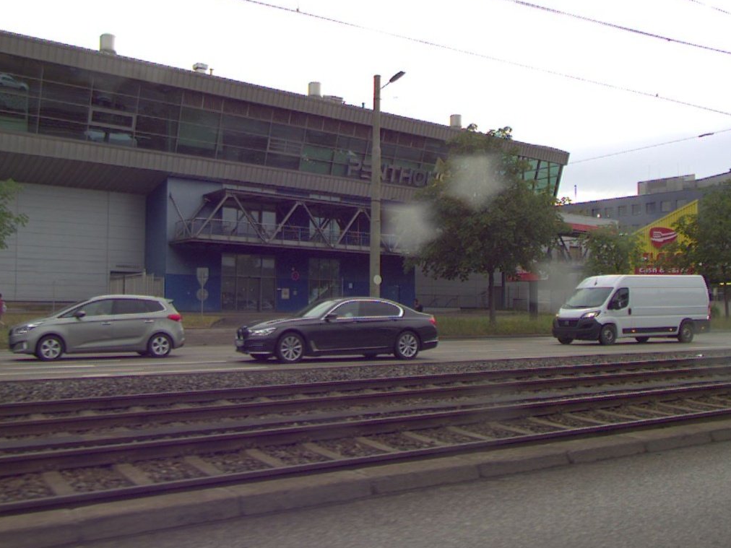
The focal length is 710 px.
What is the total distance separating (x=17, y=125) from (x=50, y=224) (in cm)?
718

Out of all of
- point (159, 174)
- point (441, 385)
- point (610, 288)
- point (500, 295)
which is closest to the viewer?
point (441, 385)

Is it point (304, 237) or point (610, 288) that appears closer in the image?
point (610, 288)

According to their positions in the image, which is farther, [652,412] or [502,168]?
[502,168]

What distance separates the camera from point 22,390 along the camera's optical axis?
9.52 metres

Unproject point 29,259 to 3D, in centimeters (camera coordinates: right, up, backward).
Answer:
(-2145, 91, -4324)

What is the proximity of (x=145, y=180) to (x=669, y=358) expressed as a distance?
124 ft

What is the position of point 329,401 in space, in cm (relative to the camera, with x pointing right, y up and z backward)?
(-51, -166, -964)

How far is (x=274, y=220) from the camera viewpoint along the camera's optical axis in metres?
51.6

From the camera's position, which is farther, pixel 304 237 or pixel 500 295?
pixel 500 295

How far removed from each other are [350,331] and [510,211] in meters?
19.5

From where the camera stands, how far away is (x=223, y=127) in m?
47.6

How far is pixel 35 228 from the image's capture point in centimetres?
4348

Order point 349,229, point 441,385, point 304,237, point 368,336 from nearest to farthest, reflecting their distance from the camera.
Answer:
point 441,385
point 368,336
point 304,237
point 349,229

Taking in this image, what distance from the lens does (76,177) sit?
44.8 metres

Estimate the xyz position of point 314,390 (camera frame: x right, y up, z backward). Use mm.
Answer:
(-803, -1741, -11015)

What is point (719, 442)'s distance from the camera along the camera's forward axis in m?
7.17

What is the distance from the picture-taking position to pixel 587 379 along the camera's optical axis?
1268cm

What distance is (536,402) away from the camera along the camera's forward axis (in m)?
9.61

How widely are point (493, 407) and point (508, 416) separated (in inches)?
8.4

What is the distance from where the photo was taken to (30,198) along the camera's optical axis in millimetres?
43334

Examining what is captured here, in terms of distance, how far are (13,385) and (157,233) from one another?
125 feet

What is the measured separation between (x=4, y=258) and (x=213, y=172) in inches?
574
